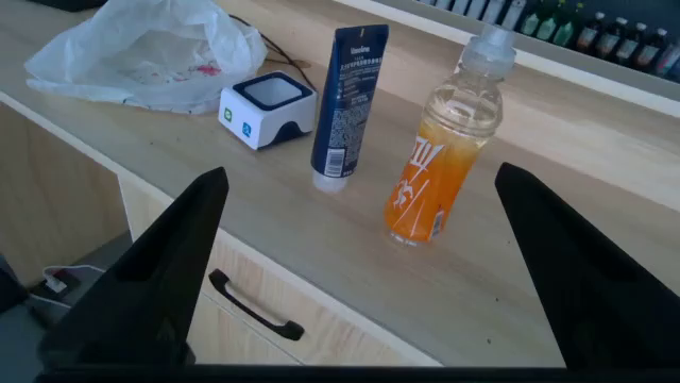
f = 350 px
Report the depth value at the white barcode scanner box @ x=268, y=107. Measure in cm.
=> 47
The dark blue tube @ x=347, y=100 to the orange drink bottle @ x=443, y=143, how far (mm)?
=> 112
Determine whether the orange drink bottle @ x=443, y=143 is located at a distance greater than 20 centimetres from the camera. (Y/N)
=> Y
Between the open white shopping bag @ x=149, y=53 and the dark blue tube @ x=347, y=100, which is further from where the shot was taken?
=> open white shopping bag
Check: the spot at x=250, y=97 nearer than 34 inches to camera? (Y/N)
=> Y
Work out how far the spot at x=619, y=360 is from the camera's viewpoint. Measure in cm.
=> 7
